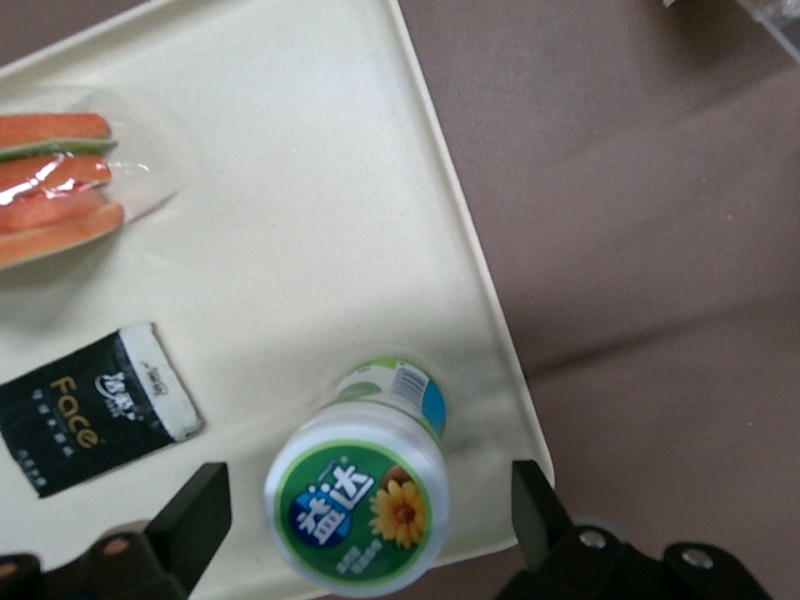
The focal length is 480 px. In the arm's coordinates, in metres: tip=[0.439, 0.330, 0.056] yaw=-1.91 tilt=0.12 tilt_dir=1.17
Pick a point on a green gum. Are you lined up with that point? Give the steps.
Green gum: at (364, 501)
Spot straight below the gripper: (375, 466)
Offset right in the image: about 0.000 m
Offset up in the image: about -0.001 m
Image right, in the arm's axes = (cos(yaw), sin(yaw)) = (cos(-1.91), sin(-1.91)) = (-0.333, -0.943)
Image up, in the arm's axes = (-sin(yaw), cos(yaw)) = (0.943, -0.333)
Move = offset right * image right + offset up * image up = 0.000 * (-0.333, -0.943) + (-0.001) * (0.943, -0.333) = (-0.001, 0.000) m
Goal = tip + move = (0.439, 0.330) + (-0.001, 0.000) = (0.438, 0.330) m
Distance to move = sqrt((-0.001)^2 + 0.000^2) = 0.001 m
Lined up (within 0.02 m)? 0.001 < 0.02, so yes
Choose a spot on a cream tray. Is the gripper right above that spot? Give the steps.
Cream tray: at (314, 188)
Spot straight below the gripper: (375, 466)
Offset right in the image: about -0.035 m
Offset up in the image: about 0.096 m
Image right, in the arm's axes = (cos(yaw), sin(yaw)) = (cos(-1.91), sin(-1.91)) = (-0.333, -0.943)
Image up, in the arm's axes = (-sin(yaw), cos(yaw)) = (0.943, -0.333)
Move = offset right * image right + offset up * image up = -0.035 * (-0.333, -0.943) + 0.096 * (0.943, -0.333) = (0.102, 0.001) m
Goal = tip + move = (0.439, 0.330) + (0.102, 0.001) = (0.541, 0.331) m
Distance to move = sqrt(0.102^2 + 0.001^2) = 0.102 m
Lined up (within 0.02 m)? 0.102 >= 0.02, so no
